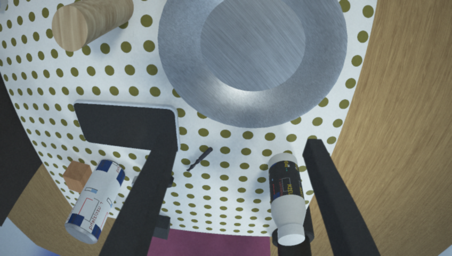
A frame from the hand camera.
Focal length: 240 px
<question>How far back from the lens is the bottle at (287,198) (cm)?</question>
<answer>Roughly 25.4 cm.</answer>
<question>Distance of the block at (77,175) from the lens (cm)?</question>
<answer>Maybe 34.3 cm.</answer>
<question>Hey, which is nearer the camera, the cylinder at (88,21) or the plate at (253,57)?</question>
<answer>Pretty sure it's the cylinder.</answer>
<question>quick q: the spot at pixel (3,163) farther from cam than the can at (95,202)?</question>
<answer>Yes.</answer>
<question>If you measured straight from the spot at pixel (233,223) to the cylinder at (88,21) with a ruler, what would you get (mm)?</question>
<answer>Around 418 mm, point to point.</answer>
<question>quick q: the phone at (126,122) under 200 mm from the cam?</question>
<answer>No.</answer>
